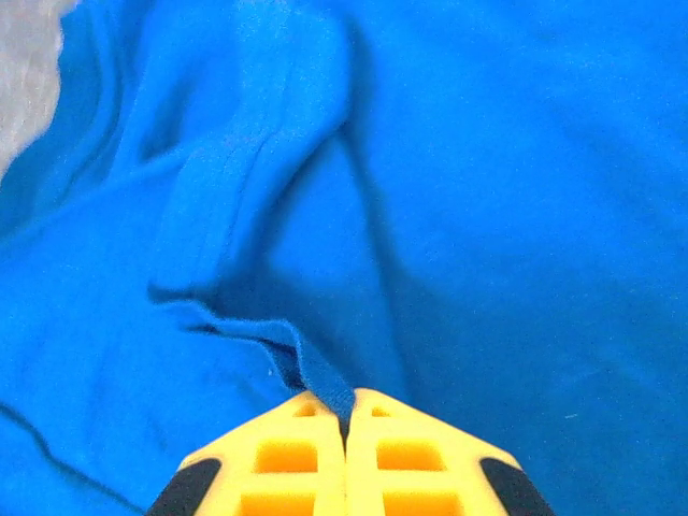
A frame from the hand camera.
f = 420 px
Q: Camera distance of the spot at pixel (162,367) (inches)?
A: 5.1 in.
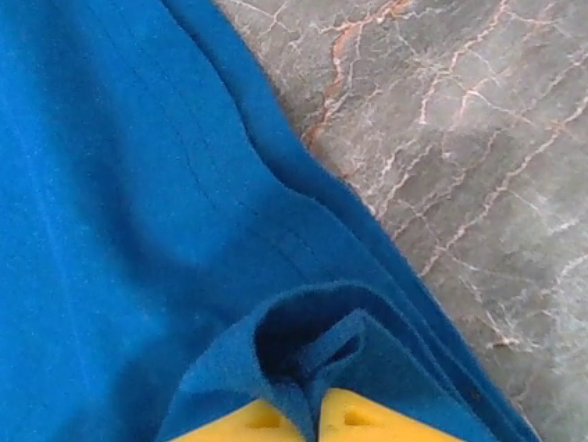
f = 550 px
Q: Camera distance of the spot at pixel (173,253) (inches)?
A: 5.7 in.
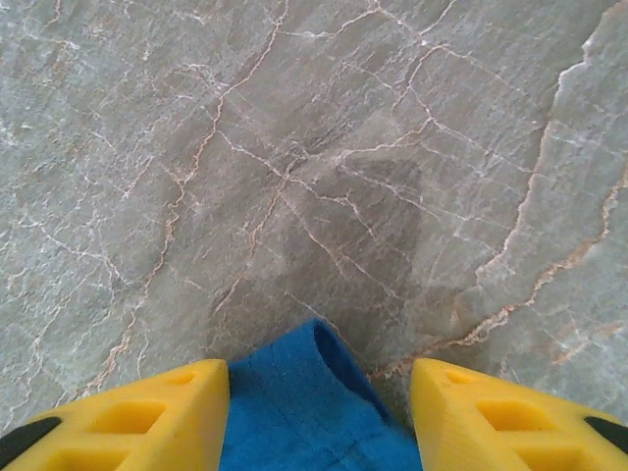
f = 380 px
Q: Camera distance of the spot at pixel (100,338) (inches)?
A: 4.1 in.
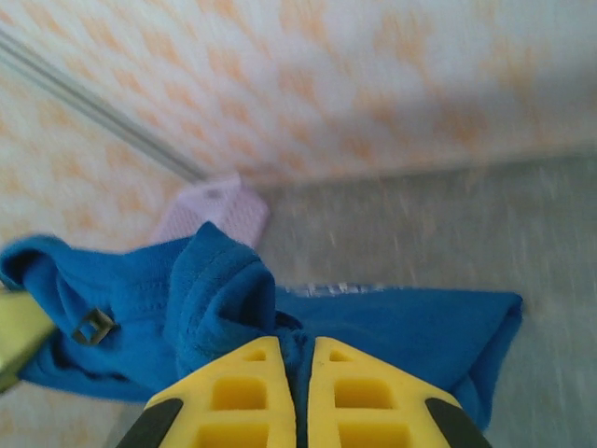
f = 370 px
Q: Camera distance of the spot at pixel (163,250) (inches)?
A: 5.5 in.
